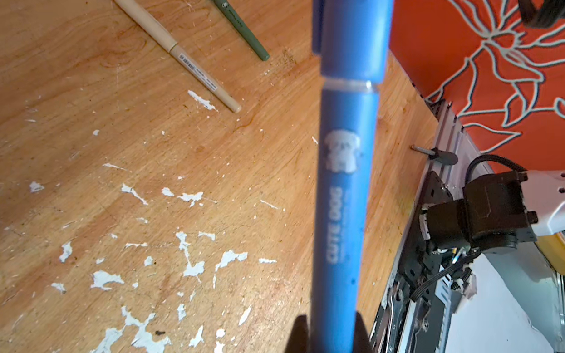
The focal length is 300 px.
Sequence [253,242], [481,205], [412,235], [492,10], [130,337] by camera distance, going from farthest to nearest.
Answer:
[492,10], [412,235], [481,205], [253,242], [130,337]

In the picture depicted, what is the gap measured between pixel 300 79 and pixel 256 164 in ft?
0.44

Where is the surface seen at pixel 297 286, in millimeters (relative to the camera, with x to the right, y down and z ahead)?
(18, 100, 310)

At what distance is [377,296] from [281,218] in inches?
6.01

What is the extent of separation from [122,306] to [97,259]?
35mm

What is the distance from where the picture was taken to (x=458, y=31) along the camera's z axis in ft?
1.75

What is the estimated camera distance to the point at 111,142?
257 mm

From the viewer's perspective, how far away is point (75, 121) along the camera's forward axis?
0.25m

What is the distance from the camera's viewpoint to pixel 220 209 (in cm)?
28.9

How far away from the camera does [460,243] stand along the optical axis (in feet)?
1.30

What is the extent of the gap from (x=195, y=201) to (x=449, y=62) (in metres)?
0.56

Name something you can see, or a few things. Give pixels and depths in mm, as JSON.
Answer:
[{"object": "olive green pen", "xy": [223, 2], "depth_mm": 342}, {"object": "beige pen", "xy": [175, 49], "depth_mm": 296}]

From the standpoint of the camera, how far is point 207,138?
0.30 m

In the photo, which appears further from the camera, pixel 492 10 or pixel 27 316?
pixel 492 10

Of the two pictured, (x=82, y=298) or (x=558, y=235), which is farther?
(x=558, y=235)

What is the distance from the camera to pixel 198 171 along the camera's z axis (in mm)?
287

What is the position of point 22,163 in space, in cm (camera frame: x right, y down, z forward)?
(-16.9, -1.0, 22.6)

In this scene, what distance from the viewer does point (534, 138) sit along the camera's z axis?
0.57 meters
